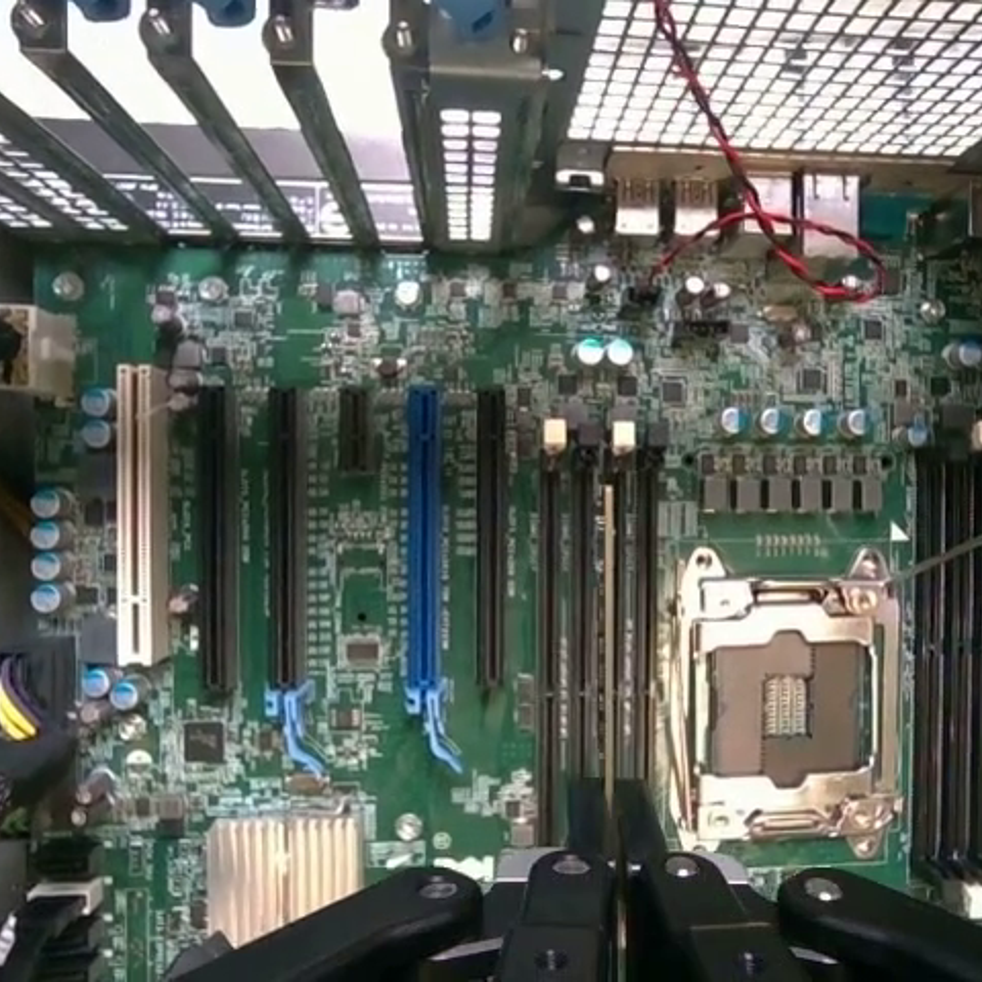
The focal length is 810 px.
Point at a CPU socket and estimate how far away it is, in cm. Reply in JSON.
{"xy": [784, 670], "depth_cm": 26.0}
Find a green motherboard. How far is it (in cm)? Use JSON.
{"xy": [780, 410], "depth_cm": 26.1}
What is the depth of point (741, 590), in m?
0.26
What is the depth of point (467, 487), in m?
0.25
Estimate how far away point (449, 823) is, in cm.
25.1
